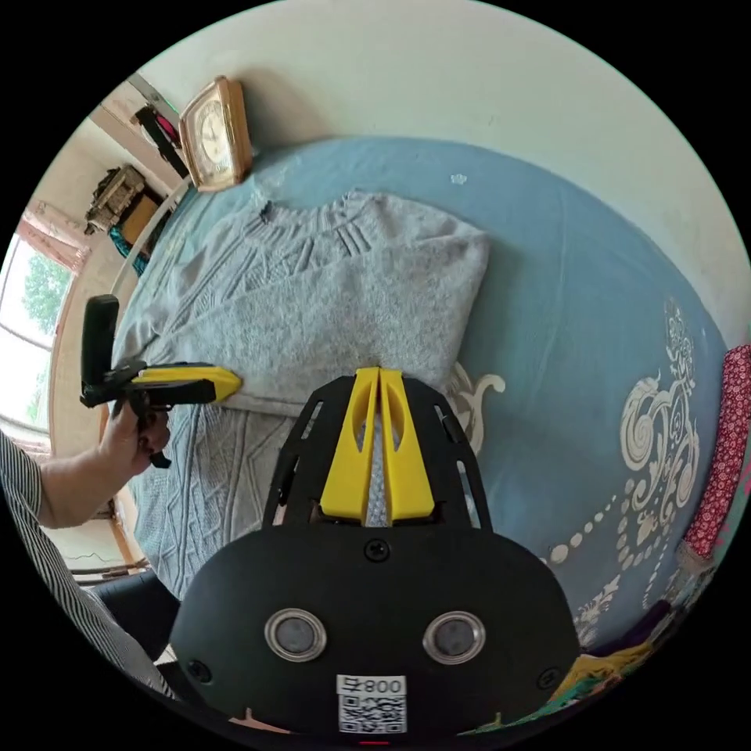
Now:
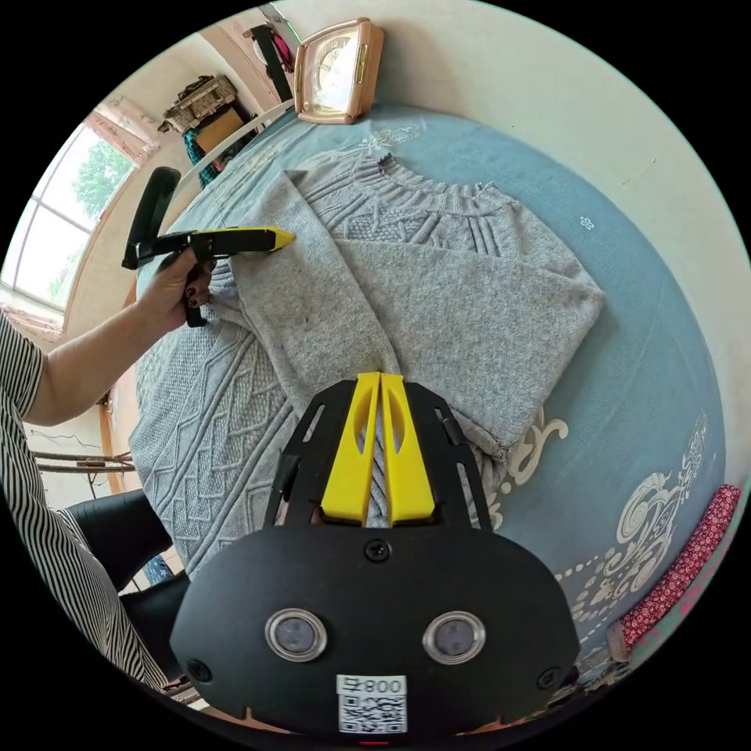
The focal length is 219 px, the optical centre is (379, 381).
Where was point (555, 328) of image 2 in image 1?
[440, 290]
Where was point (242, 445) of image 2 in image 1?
[216, 505]
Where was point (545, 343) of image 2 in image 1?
[432, 308]
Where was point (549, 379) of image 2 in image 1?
[446, 342]
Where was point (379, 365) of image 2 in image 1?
[296, 392]
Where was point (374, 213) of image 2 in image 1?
[263, 261]
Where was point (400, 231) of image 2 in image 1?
[285, 267]
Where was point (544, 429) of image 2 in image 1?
[475, 390]
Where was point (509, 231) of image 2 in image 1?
[375, 223]
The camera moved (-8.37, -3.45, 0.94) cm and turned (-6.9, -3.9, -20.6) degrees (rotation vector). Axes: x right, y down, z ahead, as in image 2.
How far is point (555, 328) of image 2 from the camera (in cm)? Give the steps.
Same point in image 1: (440, 290)
Lens distortion: too large to triangulate
Depth ≈ 20.5 cm
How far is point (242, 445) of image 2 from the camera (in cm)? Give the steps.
Same point in image 1: (216, 505)
Lens distortion: too large to triangulate
Depth ≈ 30.4 cm
